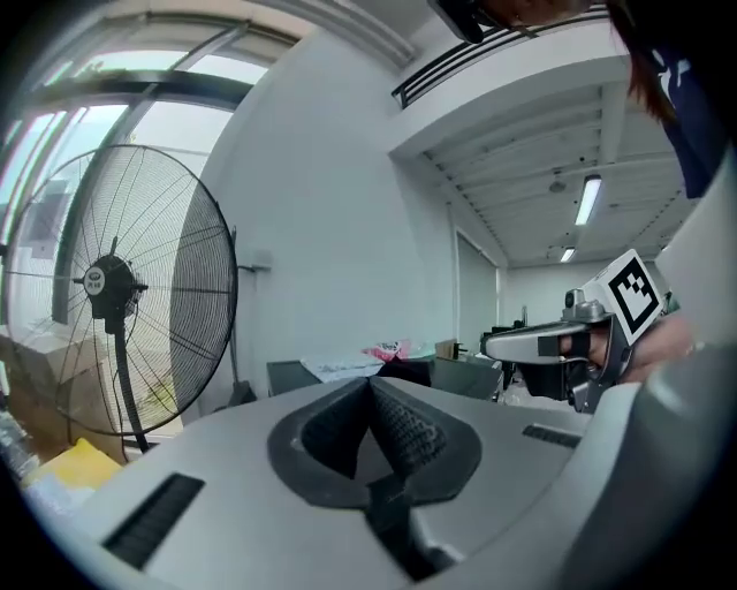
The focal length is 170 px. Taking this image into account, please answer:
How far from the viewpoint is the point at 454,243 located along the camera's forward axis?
2257 mm

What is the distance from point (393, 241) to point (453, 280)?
1.276 m

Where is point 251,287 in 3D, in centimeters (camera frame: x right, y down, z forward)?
(-53.9, -1.7, 72.9)

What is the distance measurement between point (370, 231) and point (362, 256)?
219mm

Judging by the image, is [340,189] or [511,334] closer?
[511,334]

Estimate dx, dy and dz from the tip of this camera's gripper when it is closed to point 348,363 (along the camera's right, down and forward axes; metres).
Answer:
(-0.066, 0.171, 0.404)

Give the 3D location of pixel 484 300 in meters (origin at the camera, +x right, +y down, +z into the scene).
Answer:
(2.825, 0.221, 3.755)

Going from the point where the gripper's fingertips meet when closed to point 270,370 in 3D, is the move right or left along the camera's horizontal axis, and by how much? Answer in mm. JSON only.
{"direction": "left", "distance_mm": 310}

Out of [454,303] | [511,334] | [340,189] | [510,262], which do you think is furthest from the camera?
[510,262]

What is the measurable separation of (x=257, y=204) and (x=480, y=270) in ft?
14.099

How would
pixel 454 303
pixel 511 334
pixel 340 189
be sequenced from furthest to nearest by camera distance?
pixel 454 303, pixel 340 189, pixel 511 334

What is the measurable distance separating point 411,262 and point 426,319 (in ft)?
2.024

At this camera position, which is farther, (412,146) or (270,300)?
(412,146)

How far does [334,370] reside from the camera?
46.4cm

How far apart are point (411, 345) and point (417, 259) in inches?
45.90

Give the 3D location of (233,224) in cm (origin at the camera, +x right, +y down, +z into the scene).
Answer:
(-62.9, -31.5, 67.3)

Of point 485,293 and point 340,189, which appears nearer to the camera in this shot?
point 340,189

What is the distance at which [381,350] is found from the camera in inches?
25.45

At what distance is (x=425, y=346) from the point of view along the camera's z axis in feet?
2.044

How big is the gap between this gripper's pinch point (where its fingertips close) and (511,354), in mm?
135

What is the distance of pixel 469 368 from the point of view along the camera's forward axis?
52.5 cm

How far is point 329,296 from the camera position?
3.306ft

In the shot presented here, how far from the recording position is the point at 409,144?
1310 mm

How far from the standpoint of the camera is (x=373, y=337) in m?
1.220

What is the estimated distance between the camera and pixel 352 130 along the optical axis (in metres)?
1.157

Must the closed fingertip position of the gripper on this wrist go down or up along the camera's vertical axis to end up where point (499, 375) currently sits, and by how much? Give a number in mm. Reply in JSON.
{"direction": "down", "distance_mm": 215}

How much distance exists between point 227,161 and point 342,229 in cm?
76.7
